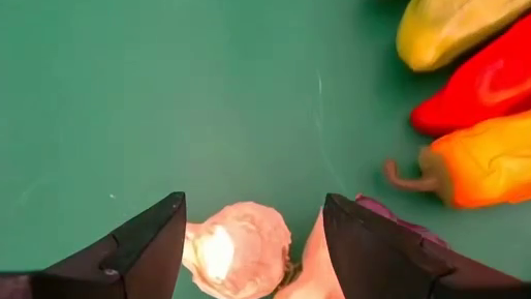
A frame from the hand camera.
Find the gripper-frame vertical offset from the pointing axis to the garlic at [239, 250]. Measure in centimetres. down 2.3cm
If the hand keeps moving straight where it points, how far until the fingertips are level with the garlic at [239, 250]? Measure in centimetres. roughly 0.9cm
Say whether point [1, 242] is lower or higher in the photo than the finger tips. lower
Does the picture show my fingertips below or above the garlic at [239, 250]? above
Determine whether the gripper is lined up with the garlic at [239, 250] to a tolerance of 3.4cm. yes
